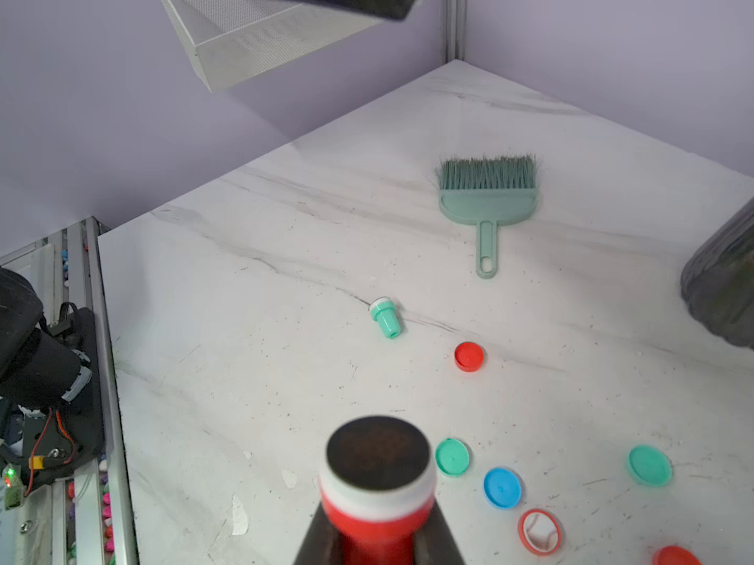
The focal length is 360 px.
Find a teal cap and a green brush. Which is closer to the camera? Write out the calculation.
Teal cap: pixel (649, 466), depth ≈ 26.0 cm
Green brush: pixel (487, 188), depth ≈ 45.2 cm
Comparison: 26.0 < 45.2
Closer: teal cap
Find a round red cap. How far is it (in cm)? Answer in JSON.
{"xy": [469, 355], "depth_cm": 33.2}
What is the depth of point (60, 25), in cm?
43.8
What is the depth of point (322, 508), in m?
0.085
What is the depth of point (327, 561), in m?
0.071
